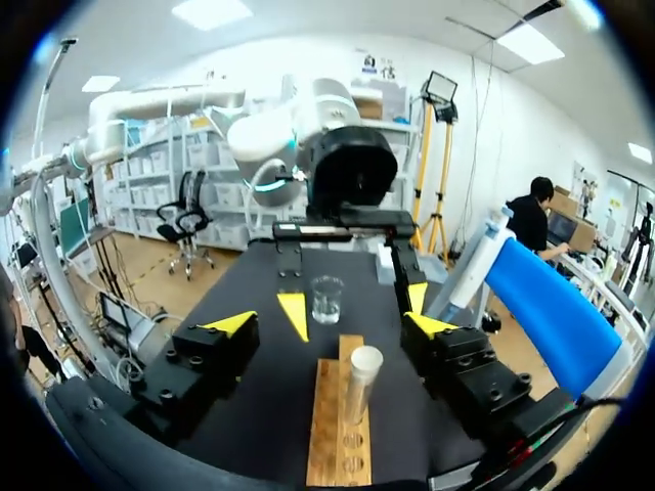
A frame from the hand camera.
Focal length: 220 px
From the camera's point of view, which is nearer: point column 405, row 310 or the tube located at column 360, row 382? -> The tube located at column 360, row 382
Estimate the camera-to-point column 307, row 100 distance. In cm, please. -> 26.0 centimeters
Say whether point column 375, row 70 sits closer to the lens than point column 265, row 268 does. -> No
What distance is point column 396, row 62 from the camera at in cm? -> 170.1 centimeters
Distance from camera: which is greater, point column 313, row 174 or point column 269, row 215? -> Point column 269, row 215
